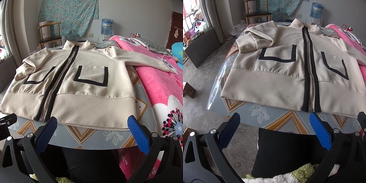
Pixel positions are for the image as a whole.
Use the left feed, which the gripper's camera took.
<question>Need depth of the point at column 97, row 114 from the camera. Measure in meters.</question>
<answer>About 0.211 m from the camera.</answer>
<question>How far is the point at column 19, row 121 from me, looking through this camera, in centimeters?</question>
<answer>The camera is 18.7 cm from the point at column 19, row 121.</answer>
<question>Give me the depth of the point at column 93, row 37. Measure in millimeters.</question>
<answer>Looks like 1793 mm.</answer>
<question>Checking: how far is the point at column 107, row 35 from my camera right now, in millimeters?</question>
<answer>The point at column 107, row 35 sits about 1597 mm away.</answer>
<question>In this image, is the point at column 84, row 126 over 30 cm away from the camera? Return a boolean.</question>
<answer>false</answer>
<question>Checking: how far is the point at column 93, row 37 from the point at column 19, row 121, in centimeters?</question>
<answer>approx 215.4 cm</answer>
